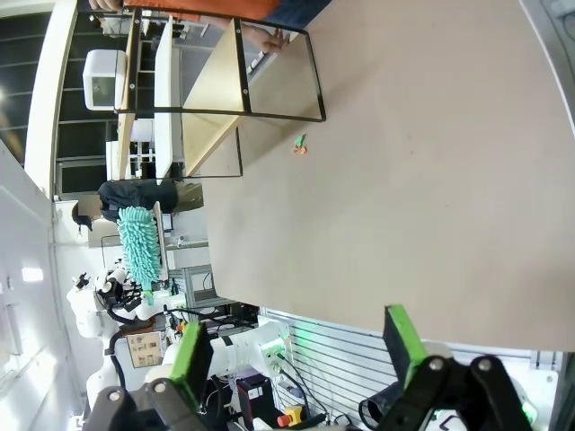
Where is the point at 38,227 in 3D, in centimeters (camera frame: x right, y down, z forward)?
(-370.5, 8.7, 379.5)

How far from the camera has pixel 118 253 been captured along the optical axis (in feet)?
17.305

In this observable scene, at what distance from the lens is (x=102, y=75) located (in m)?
0.444

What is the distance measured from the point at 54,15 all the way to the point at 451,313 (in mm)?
7247

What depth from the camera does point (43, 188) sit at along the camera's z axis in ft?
14.042

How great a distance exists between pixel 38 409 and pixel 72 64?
5577 millimetres

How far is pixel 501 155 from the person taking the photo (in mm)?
305

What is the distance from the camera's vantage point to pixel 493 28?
27.7 cm

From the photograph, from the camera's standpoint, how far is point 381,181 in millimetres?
474

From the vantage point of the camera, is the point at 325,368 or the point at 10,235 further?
the point at 10,235

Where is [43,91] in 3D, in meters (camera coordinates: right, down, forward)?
(-4.276, -2.286, 4.175)

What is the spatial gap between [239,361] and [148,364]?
2.576 meters

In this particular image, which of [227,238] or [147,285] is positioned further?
[227,238]

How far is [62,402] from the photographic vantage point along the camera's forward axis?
345.3 cm

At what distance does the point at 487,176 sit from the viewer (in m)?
0.324

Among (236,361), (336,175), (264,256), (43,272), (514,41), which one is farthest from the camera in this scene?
(43,272)

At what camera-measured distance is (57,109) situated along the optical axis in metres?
4.392

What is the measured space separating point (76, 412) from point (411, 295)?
617.6 cm

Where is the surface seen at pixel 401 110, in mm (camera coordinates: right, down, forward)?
(161, -158, 423)

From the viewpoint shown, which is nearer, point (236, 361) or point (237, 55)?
point (237, 55)

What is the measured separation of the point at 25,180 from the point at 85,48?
10.013 ft

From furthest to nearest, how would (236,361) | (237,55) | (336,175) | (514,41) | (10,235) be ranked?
(10,235)
(236,361)
(336,175)
(237,55)
(514,41)
